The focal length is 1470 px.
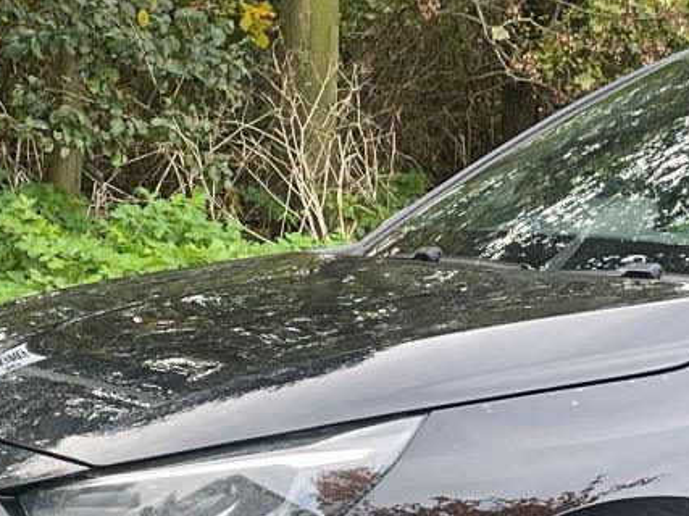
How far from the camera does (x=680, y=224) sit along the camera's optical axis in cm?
285

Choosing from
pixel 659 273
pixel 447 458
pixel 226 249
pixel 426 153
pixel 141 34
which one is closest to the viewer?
pixel 447 458

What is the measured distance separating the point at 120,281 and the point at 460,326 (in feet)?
3.97

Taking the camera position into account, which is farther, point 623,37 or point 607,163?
point 623,37

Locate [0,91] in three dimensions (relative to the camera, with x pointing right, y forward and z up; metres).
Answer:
(-2.54, 10.79, 1.23)

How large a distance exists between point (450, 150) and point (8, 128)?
159 inches

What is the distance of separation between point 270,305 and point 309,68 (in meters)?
7.89

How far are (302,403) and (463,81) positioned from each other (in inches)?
405

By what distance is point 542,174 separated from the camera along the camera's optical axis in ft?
11.1

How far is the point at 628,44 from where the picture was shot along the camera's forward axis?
409 inches

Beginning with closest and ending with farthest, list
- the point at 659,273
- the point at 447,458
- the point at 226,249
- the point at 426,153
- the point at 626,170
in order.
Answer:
1. the point at 447,458
2. the point at 659,273
3. the point at 626,170
4. the point at 226,249
5. the point at 426,153

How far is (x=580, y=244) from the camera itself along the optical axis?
2.90 meters

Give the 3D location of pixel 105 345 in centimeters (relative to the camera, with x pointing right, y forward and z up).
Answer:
(-41, 254, -15)

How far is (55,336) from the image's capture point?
8.75ft

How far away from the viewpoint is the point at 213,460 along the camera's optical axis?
2106 mm

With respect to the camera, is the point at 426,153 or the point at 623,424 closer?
the point at 623,424

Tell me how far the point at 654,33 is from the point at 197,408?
28.6 ft

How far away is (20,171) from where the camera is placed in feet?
34.5

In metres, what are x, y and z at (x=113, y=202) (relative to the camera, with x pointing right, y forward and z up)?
(-1.60, 10.15, 0.39)

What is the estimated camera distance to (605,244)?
2864 mm

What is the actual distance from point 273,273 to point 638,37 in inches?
302

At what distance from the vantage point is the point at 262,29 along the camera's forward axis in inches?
440

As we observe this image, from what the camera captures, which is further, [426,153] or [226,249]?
[426,153]
